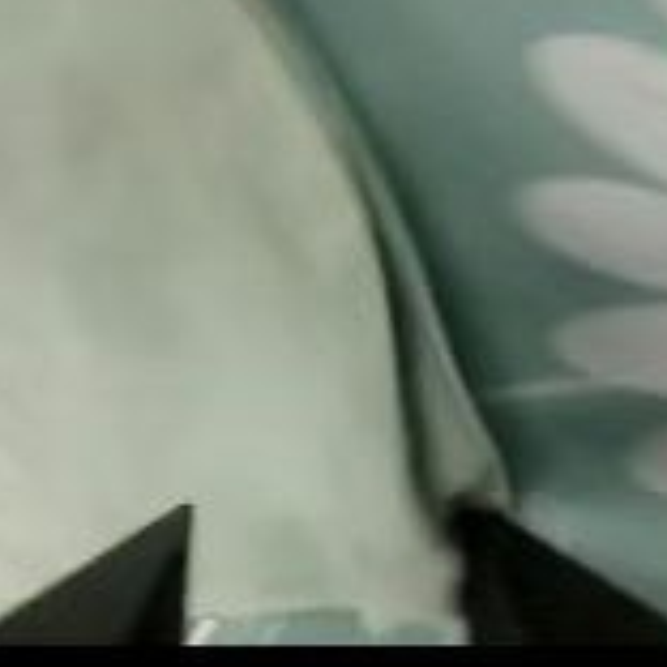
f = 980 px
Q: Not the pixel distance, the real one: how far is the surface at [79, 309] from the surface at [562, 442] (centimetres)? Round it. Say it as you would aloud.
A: ten centimetres
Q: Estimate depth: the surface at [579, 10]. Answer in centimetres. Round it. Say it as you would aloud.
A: twelve centimetres
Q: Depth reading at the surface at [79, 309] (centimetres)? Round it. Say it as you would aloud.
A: twenty centimetres
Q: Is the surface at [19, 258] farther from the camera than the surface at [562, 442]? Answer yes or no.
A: yes
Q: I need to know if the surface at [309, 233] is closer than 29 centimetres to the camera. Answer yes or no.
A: yes
